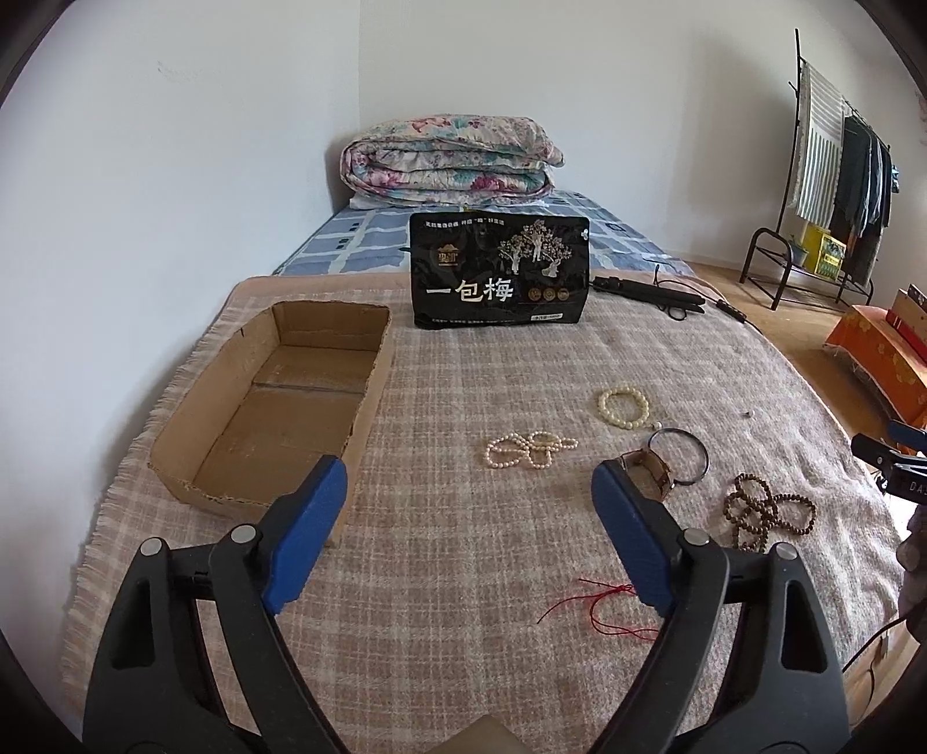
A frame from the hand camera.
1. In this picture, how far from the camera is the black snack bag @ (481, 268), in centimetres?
The depth is 43.6 centimetres.
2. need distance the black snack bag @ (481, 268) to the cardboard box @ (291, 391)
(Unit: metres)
It's about 0.268 metres.
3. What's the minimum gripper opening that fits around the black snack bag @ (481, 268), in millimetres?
About 143 millimetres.
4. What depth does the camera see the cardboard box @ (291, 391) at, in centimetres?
It's 35.0 centimetres away.
